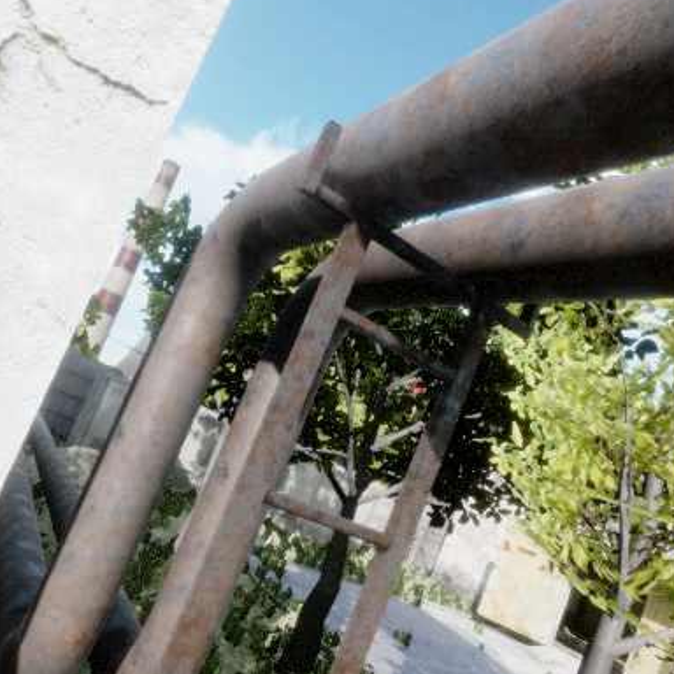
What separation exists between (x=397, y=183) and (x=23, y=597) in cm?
497

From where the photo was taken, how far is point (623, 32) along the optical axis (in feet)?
5.73

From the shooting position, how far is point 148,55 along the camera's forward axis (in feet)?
11.8

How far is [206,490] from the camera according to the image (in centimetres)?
460

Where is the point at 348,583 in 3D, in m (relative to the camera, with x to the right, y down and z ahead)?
(0.28, 8.75, 19.70)

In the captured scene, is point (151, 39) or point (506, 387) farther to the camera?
point (506, 387)

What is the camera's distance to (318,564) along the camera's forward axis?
20.0 metres

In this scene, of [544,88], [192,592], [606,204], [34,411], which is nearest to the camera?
[544,88]

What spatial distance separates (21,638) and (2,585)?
170 cm

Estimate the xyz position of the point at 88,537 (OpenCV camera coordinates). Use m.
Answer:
(-1.84, 1.50, 3.85)

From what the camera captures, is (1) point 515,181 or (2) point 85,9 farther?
(2) point 85,9

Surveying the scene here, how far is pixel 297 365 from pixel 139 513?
6.97ft

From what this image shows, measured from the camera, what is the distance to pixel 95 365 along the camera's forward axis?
77.1ft

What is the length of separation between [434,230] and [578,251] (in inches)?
41.1

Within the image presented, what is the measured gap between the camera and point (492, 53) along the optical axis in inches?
85.8

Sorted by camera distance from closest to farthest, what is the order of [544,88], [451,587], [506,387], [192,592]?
[544,88]
[192,592]
[506,387]
[451,587]

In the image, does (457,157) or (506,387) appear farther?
(506,387)

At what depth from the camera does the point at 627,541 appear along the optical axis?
5.56 m

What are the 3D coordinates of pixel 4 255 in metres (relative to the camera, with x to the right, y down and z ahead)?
(-2.00, -0.49, 3.12)

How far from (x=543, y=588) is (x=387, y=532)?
23590 mm

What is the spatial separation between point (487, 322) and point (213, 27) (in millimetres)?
2660

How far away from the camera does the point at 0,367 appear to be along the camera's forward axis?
3115 mm

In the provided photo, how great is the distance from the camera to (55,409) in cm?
2266
